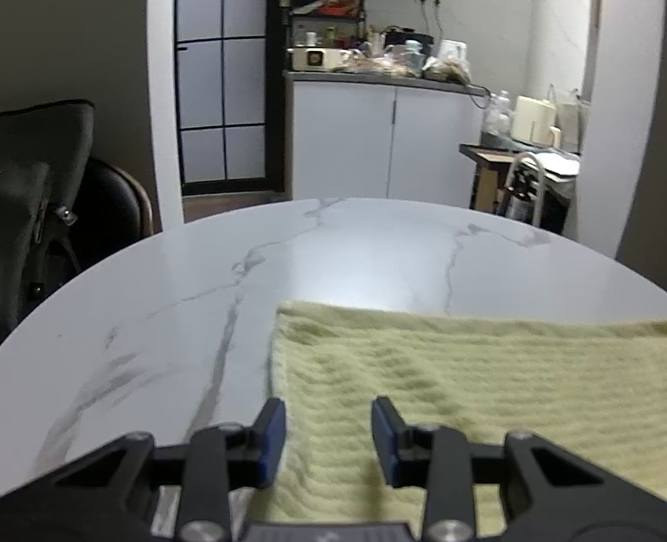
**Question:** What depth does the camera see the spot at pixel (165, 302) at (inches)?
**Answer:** 10.5 in

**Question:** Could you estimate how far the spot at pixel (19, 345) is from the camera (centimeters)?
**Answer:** 21.5 cm

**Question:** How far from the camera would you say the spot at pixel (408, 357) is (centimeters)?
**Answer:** 21.8 cm

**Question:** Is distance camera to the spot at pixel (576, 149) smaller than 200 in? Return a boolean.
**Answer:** true

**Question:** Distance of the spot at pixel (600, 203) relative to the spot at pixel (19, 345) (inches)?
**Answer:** 51.9 in

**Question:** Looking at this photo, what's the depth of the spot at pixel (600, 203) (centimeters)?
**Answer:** 105.1 cm

